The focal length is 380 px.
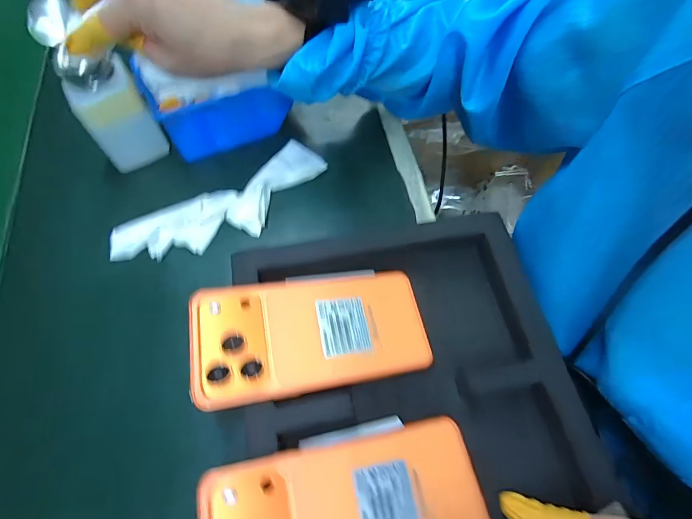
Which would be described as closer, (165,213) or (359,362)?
(359,362)

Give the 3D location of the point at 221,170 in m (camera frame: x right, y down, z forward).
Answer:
(-0.134, -0.095, 0.409)

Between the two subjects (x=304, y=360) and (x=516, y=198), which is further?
(x=516, y=198)

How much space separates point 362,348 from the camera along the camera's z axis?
268 mm

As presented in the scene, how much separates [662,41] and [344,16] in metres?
0.202

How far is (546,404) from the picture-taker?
260mm

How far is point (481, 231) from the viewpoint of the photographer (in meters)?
0.307

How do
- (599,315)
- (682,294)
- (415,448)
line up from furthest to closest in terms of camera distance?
(599,315) > (415,448) > (682,294)

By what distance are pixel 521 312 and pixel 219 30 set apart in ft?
0.976

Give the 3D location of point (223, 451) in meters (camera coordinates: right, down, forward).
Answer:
(-0.088, 0.139, 0.277)

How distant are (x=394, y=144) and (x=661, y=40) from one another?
228 millimetres

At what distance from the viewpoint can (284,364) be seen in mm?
253

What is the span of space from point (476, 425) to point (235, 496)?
0.156 m

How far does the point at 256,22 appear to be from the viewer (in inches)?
10.96

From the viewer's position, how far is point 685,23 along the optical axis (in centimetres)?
18.4

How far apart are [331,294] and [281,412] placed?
8.8 centimetres

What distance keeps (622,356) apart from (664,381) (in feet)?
0.077

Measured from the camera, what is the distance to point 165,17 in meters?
0.255

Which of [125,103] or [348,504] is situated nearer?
[348,504]

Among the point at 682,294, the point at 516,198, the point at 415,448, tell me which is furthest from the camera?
the point at 516,198

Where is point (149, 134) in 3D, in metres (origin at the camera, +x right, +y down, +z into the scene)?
(-0.183, -0.116, 0.356)

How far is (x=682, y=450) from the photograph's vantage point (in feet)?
0.644

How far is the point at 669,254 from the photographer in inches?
8.39
